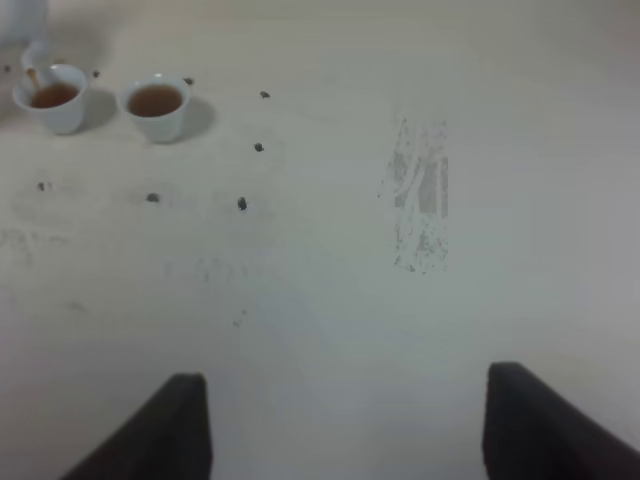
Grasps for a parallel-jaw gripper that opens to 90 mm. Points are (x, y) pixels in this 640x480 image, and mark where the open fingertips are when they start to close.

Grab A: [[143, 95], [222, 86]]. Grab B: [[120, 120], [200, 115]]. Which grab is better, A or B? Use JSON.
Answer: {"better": "B", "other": "slips"}

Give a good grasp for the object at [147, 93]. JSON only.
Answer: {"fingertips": [[116, 129], [204, 110]]}

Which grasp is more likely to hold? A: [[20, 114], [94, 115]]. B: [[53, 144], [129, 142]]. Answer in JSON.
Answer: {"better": "A", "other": "slips"}

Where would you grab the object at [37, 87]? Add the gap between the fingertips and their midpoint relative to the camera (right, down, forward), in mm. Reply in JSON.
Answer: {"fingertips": [[17, 127], [105, 99]], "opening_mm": 90, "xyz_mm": [-271, -116, 533]}

